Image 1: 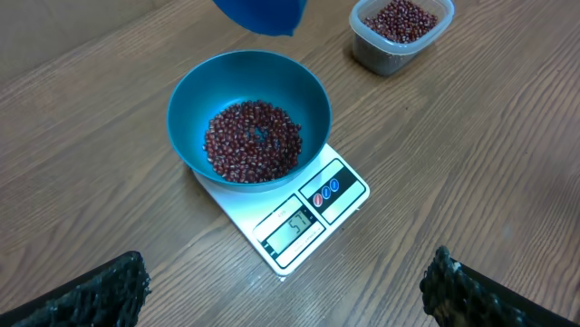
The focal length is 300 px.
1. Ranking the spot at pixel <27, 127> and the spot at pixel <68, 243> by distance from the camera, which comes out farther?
The spot at pixel <27, 127>
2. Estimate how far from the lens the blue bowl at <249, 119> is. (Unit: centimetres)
Approx. 35.5 cm
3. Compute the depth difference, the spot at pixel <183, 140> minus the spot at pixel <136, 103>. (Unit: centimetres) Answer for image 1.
Approx. -10.8 cm
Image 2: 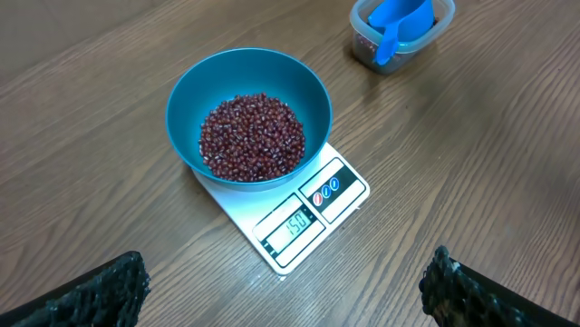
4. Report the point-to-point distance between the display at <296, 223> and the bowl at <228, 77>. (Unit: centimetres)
Approx. 19.1 cm
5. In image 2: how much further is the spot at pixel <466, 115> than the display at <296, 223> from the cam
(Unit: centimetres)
Approx. 10.5 cm
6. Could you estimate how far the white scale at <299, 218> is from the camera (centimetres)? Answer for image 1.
Approx. 33.9 cm
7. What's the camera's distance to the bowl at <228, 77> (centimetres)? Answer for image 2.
Approx. 35.1 cm
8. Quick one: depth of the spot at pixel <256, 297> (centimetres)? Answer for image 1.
Approx. 31.6 cm
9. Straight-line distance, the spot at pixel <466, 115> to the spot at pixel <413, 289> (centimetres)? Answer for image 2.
Approx. 27.3 cm
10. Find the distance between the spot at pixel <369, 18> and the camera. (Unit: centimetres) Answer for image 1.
Approx. 46.7 cm
